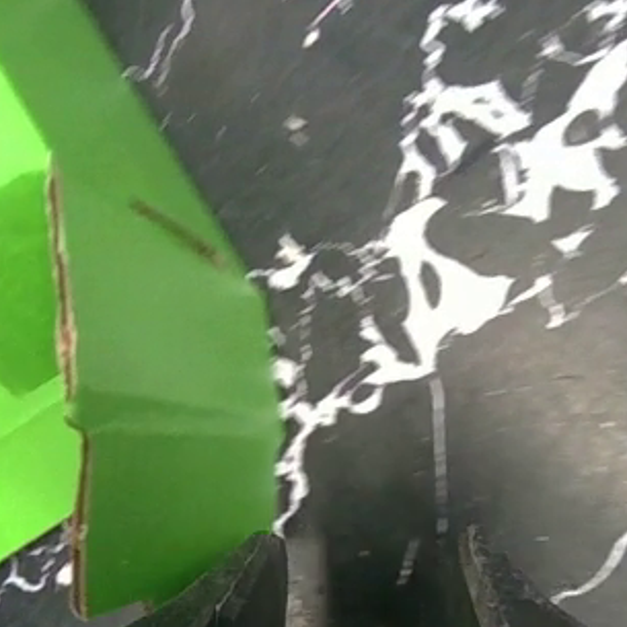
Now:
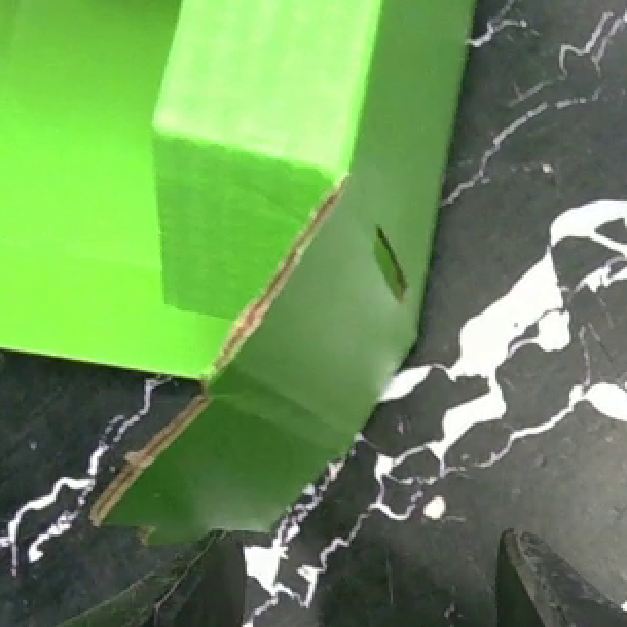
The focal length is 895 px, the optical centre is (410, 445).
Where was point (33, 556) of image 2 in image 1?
out of view
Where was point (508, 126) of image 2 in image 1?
hidden
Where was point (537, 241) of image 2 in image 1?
hidden
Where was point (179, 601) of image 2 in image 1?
on the gripper
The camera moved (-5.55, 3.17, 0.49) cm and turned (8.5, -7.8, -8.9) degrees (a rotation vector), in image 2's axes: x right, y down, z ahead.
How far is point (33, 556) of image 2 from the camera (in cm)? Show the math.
Match in image 1: out of view, so can't triangulate
Depth ~ 19.6 cm
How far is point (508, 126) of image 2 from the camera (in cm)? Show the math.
Match in image 1: hidden, so can't triangulate
Depth ~ 19.2 cm
